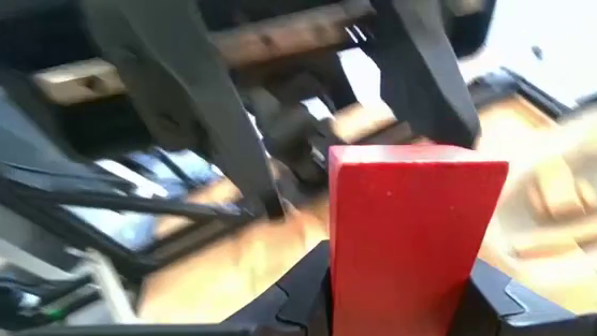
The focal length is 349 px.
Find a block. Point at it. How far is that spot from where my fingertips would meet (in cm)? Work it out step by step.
Where the fingertips would meet: at (383, 254), depth ~ 10.9 cm
Block: at (413, 216), depth ~ 6.8 cm
Forward = object depth - fingertip depth = 6.8 - 10.9 = -4.1 cm
Right of the fingertips ~ 0.2 cm
Down from the fingertips ~ -1.4 cm
Total distance = sqrt(forward**2 + right**2 + down**2) = sqrt((-4.1)**2 + 0.2**2 + (-1.4)**2) = 4.3 cm
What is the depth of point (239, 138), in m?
0.10
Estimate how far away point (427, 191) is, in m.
0.07
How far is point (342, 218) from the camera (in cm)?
6.8
